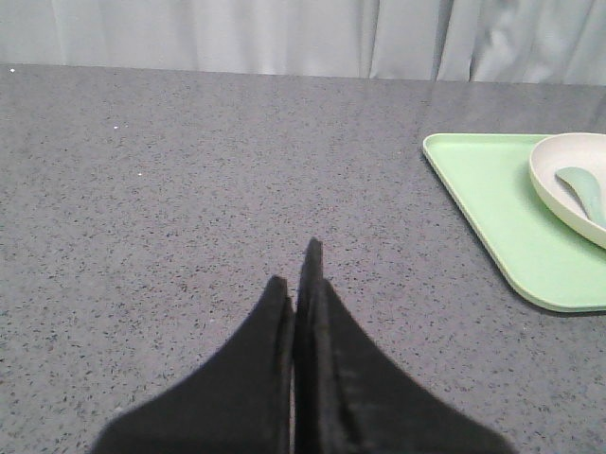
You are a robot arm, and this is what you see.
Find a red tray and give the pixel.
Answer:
This image doesn't seem to have a red tray in it.
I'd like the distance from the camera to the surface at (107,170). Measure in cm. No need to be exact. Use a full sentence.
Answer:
The picture puts the surface at (107,170) at a depth of 46 centimeters.
